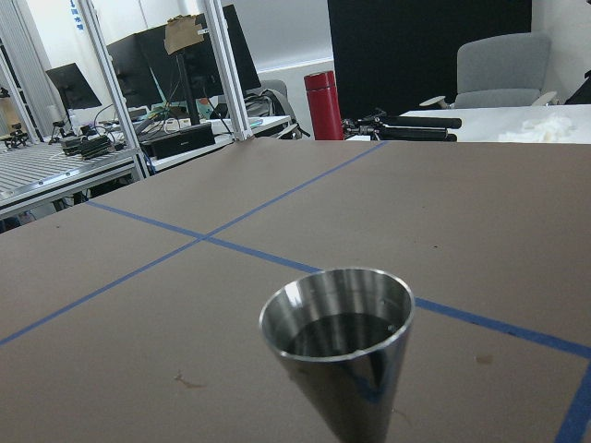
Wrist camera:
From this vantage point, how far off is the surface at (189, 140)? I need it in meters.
Approx. 1.606 meters.
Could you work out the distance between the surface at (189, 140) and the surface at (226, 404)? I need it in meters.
Approx. 1.451 meters.
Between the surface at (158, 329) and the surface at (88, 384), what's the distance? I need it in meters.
Approx. 0.066 meters.
